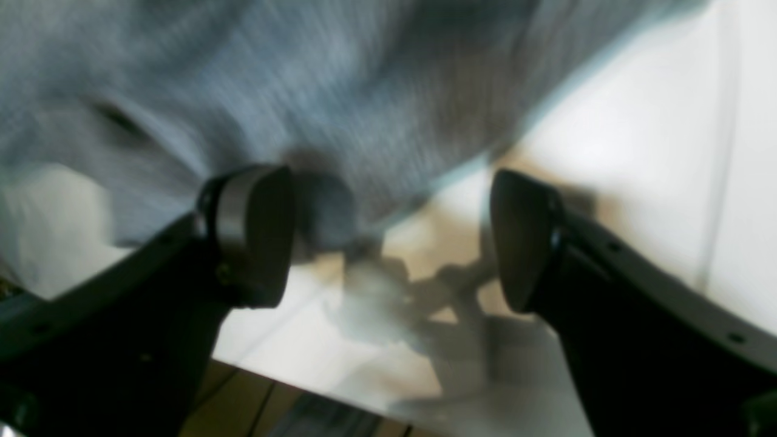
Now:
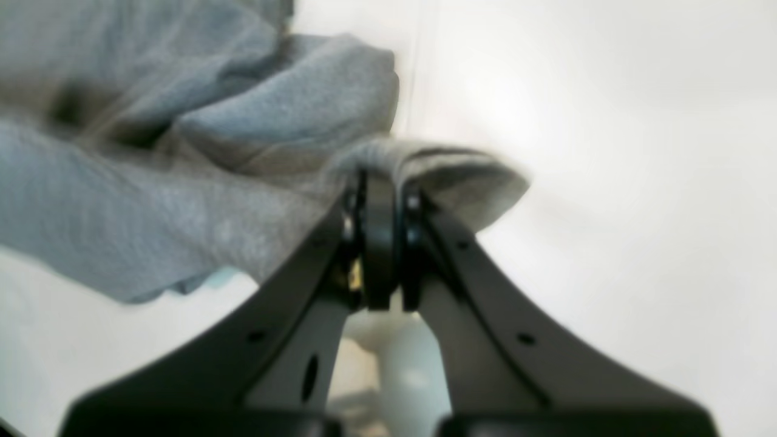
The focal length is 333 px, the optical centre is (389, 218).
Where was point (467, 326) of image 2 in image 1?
on the gripper
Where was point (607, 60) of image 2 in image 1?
out of view
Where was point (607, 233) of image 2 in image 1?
out of view
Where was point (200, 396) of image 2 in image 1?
on the gripper
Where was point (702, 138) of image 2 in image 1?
out of view
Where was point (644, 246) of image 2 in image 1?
out of view
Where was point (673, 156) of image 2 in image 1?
out of view
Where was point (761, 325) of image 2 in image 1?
out of view
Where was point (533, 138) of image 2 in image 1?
out of view
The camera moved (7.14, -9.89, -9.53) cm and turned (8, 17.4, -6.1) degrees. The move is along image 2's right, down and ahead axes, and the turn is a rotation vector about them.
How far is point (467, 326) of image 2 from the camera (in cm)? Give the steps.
In image 1: it moves with the camera, so can't triangulate
Depth ≈ 6.8 cm
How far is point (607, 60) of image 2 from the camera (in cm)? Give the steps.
In image 1: out of view, so can't triangulate
Depth ≈ 18.8 cm
